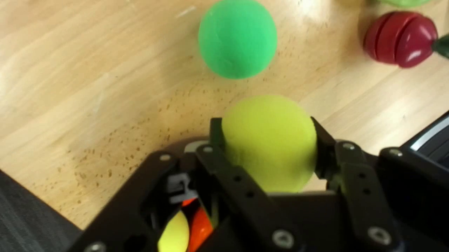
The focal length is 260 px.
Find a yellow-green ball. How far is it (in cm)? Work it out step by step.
Location: (267, 124)
Endpoints: (226, 143), (316, 143)
Size in the image = 316 - 226 = 90 px
Actual size ≈ 4.9 cm
Distance = focal length × actual size / size in the image = 260 × 4.9 / 90 = 14.2 cm
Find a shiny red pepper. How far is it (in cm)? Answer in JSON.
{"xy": [401, 43], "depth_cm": 23.8}
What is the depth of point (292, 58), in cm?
25.5
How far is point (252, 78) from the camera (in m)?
0.249
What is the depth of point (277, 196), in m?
0.093
